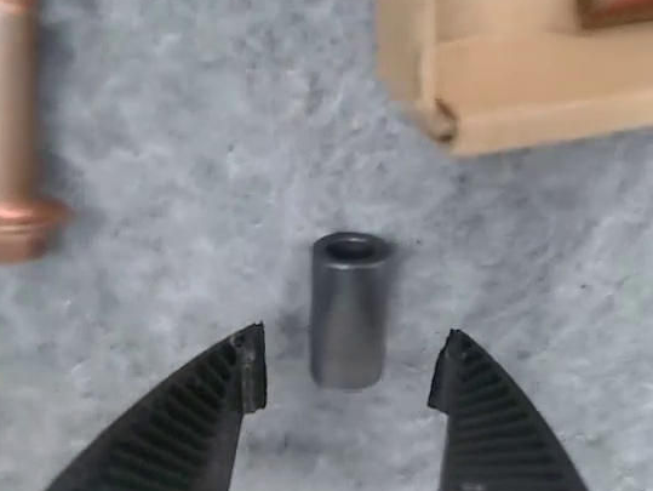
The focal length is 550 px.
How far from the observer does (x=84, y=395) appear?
13.9cm

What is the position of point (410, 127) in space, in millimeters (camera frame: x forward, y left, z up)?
(130, -19, 27)

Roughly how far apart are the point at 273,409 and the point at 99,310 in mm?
55

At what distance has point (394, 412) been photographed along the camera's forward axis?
167 millimetres

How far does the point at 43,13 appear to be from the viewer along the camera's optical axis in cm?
10.0

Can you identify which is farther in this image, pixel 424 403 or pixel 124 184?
pixel 424 403

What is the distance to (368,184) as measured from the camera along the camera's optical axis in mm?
133

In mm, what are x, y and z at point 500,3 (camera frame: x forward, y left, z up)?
(122, -38, 53)

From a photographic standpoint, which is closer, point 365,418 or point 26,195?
point 26,195

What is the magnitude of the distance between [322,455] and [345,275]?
6.8 cm

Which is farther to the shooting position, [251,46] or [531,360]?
[531,360]

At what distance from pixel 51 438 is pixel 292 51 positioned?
0.115 meters

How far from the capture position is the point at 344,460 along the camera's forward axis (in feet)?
0.557

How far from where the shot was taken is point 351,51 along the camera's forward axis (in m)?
0.118

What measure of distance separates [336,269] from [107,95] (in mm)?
62

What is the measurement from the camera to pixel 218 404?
10.1 cm

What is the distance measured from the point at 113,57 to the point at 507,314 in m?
0.124

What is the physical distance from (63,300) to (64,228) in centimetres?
1.8

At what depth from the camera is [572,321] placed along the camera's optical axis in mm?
172

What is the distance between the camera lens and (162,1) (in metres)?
0.105

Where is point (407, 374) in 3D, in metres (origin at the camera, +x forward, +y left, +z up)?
(0.161, -0.024, -0.037)
